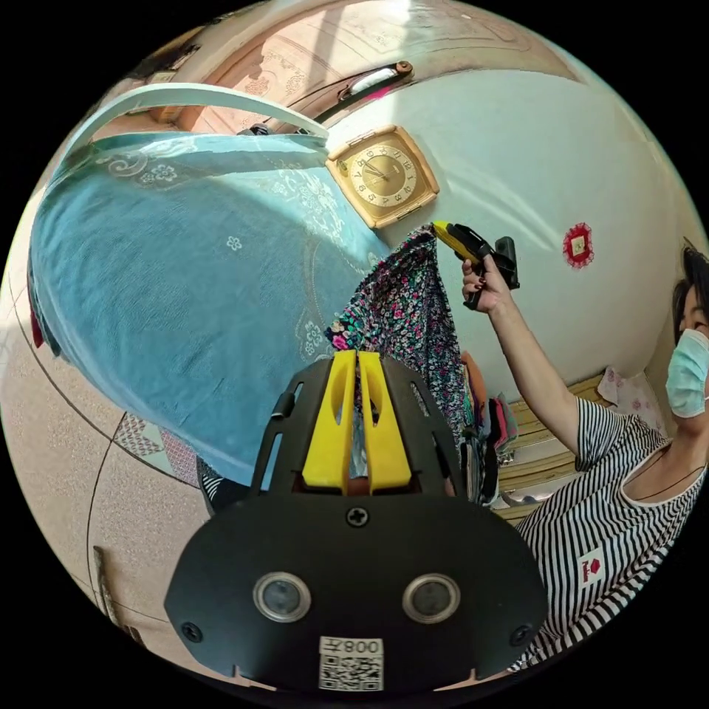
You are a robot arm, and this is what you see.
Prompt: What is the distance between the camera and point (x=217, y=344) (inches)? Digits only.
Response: 7.6

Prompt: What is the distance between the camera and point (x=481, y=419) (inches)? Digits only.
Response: 50.0

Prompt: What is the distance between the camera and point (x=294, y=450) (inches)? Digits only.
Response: 2.7

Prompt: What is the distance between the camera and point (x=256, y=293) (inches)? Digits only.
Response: 10.1

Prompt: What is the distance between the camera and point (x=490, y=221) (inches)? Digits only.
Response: 29.5

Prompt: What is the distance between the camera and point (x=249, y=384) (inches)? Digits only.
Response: 8.6

